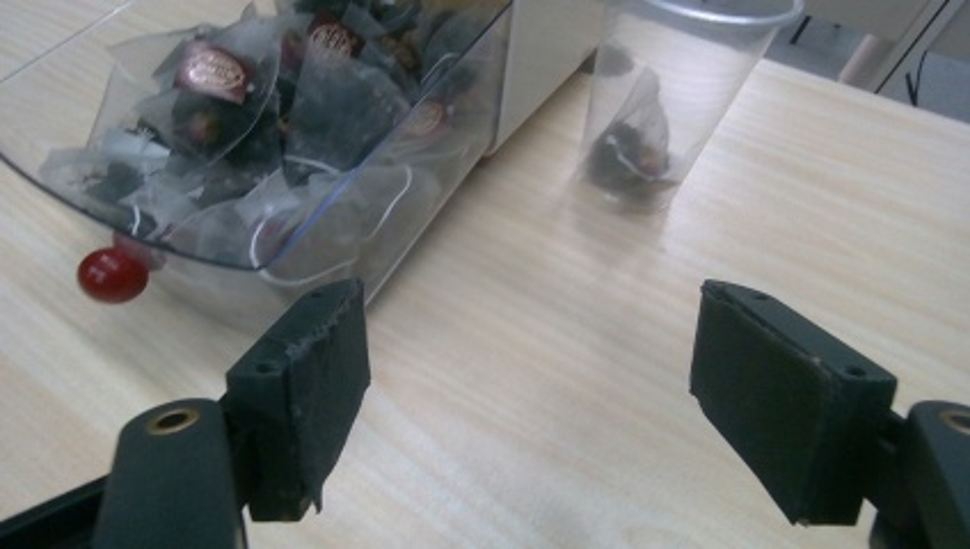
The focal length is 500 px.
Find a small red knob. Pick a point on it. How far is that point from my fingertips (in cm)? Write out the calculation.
Where the fingertips would meet: pixel (523, 303), depth ~ 11.2 cm
Small red knob: pixel (110, 275), depth ~ 14.5 cm
Ahead = object depth - fingertip depth = 14.5 - 11.2 = 3.3 cm
Right of the fingertips ~ -11.8 cm
Down from the fingertips ~ -0.6 cm
Total distance = sqrt(ahead**2 + right**2 + down**2) = sqrt(3.3**2 + (-11.8)**2 + (-0.6)**2) = 12.3 cm
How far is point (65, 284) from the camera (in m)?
0.18
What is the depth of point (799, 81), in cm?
33.3
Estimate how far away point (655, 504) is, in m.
0.15
